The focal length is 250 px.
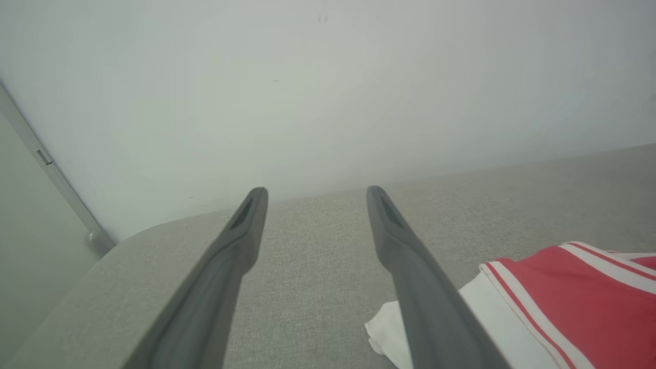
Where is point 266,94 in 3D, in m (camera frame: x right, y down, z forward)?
(-0.119, -0.168, 0.504)

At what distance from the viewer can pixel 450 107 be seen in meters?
0.527

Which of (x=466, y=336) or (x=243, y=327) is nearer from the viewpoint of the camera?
(x=466, y=336)

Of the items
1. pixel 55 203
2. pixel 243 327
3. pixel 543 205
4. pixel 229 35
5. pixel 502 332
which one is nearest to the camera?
pixel 502 332

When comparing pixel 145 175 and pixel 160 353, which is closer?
pixel 160 353

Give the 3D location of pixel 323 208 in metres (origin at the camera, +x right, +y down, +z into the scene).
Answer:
(-0.003, 0.045, 0.368)

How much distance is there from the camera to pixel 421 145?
565mm

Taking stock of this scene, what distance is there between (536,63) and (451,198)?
402 millimetres

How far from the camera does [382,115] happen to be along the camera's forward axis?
1.739 ft

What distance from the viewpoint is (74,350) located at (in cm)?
22.4

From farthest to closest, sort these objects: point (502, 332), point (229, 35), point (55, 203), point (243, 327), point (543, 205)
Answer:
point (55, 203) > point (229, 35) > point (543, 205) > point (243, 327) > point (502, 332)

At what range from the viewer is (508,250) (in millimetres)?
240

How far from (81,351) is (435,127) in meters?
0.637

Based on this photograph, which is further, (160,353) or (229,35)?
(229,35)

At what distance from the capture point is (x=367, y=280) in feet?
0.783

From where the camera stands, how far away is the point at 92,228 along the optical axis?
62.3 centimetres

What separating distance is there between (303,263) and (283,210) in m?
0.126

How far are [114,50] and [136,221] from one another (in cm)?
41.3

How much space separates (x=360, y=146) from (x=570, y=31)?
47.8cm

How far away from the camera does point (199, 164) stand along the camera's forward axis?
57.1 centimetres

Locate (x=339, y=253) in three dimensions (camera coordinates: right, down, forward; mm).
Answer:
(14, 84, 277)

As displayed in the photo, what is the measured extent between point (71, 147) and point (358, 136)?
25.35 inches

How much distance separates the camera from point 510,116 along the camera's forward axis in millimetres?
541
